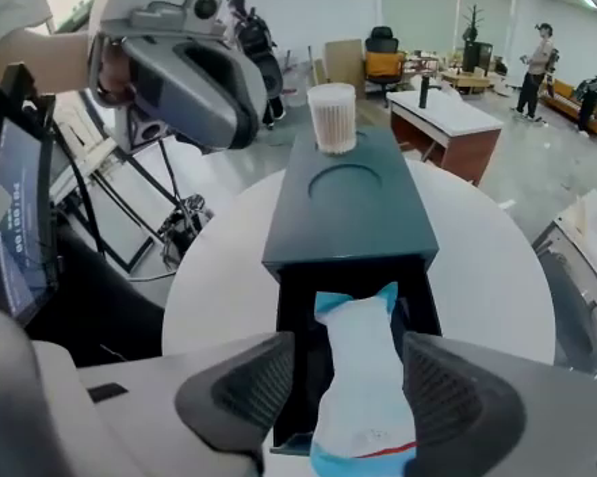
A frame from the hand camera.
Operator: What's the depth to the spot at x=229, y=115 (millimeters)? Format: JSON
Robot: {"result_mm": 100}
Operator: What's the distance between the spot at x=305, y=258 and the spot at x=494, y=88 (millimeters)? Format: JSON
Robot: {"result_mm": 5768}
Operator: At what distance from the camera does the spot at x=190, y=310 appear (millimeters)? Format: JSON
Robot: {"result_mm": 253}
Operator: Along the viewing direction, how far away is the spot at x=488, y=244 (millimeters)? Format: JSON
Robot: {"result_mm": 200}
Operator: depth check: the spot at x=280, y=168 vs the spot at x=305, y=258, which is farther
Format: JSON
Robot: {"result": "spot at x=280, y=168"}
